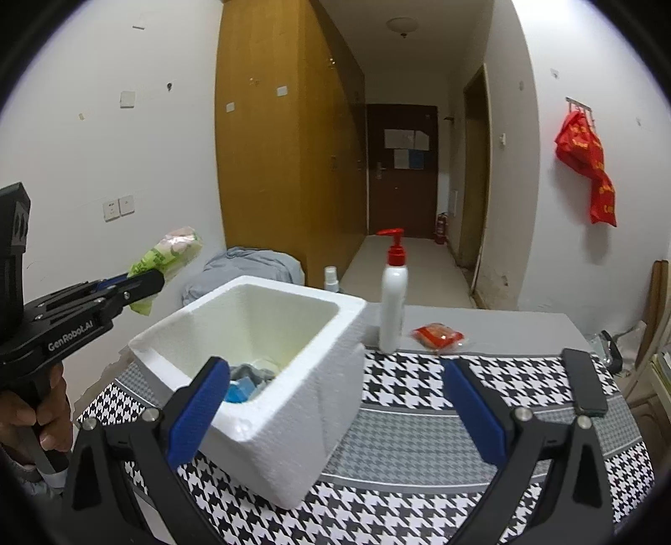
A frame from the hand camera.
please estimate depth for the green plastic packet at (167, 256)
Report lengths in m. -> Somewhere near 0.166 meters.
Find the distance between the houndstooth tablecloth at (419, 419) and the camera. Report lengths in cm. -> 28.7 centimeters.
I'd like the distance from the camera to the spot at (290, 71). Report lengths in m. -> It's roughly 1.046 meters from the lens.
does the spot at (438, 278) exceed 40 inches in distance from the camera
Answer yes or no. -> yes
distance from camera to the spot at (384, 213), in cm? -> I'd estimate 373.7 centimeters.
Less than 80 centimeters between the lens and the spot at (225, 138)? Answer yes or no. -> no
